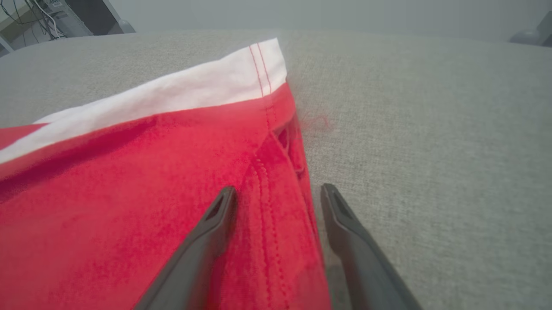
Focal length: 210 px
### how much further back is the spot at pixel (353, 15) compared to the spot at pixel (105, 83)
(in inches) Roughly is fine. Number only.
8

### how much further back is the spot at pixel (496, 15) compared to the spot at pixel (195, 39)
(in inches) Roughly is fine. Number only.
4

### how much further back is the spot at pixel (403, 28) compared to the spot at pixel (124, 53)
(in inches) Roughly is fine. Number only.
6

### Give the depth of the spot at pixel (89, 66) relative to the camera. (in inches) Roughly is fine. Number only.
10

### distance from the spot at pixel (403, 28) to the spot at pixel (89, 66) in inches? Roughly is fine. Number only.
21

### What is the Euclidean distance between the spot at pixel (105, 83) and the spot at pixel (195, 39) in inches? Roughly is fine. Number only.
4

